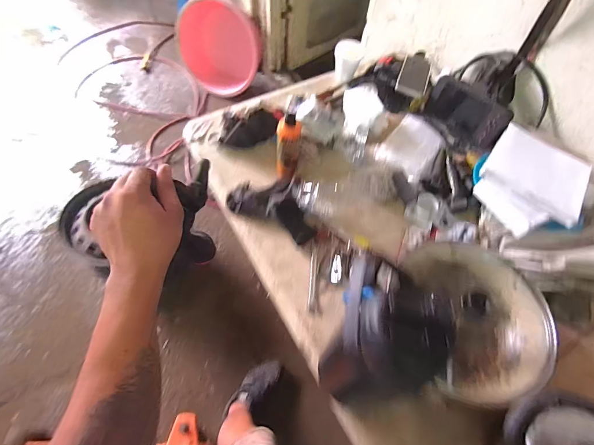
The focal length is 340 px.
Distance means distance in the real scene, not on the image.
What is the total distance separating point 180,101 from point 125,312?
6.806ft

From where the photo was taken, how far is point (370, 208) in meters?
0.794

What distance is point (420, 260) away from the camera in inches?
28.96

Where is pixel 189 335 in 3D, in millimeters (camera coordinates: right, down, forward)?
(-443, 466, 1391)

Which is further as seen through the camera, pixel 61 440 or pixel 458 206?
pixel 458 206

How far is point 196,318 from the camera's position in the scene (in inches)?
55.83

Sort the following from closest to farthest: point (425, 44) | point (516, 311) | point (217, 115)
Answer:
point (516, 311) → point (217, 115) → point (425, 44)

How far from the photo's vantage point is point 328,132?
2.647 ft

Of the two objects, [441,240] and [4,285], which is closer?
[441,240]

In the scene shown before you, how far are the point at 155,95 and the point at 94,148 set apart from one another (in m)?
0.543

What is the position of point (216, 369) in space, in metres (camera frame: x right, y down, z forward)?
(-0.318, 0.579, 1.330)

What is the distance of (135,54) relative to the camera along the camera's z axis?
2.403 metres

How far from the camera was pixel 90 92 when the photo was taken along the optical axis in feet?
7.337

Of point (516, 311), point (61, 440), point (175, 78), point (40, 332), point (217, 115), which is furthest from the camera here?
point (175, 78)

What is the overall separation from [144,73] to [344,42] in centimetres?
187.4

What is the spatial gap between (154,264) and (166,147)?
170.6cm

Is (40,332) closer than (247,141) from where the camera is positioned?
No

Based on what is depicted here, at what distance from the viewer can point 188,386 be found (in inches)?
50.73

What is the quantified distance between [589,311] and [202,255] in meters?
1.281

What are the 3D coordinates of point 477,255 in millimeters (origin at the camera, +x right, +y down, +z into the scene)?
(368, 66, 679)

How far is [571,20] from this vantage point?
690 mm

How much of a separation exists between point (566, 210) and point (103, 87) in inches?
98.96

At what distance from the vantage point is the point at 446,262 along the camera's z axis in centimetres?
72.5
